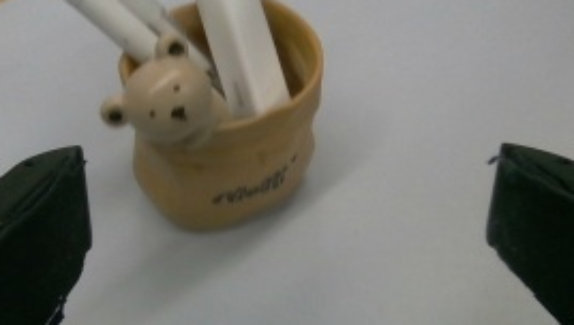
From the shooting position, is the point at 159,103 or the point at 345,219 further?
the point at 345,219

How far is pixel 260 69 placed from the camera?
166mm

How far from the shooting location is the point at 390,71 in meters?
0.28

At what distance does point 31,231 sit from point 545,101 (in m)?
0.28

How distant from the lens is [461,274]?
21.8 cm

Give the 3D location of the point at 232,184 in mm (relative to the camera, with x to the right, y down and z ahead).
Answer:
(-22, 9, 184)

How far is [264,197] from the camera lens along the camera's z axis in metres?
0.20

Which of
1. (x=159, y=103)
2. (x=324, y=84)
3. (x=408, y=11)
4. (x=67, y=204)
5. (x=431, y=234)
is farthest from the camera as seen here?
(x=408, y=11)

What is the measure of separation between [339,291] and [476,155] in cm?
10.5

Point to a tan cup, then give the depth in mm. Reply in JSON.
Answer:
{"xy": [232, 157], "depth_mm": 169}

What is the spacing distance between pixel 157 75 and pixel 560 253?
0.11 m

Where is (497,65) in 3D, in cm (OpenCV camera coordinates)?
(12.4, -5.8, 28.5)

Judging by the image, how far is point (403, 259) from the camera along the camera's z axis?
0.721 ft

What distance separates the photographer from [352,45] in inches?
11.28

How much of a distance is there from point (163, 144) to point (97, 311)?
91mm

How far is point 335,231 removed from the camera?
22.4 cm

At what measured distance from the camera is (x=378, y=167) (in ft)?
0.80

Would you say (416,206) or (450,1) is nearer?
(416,206)
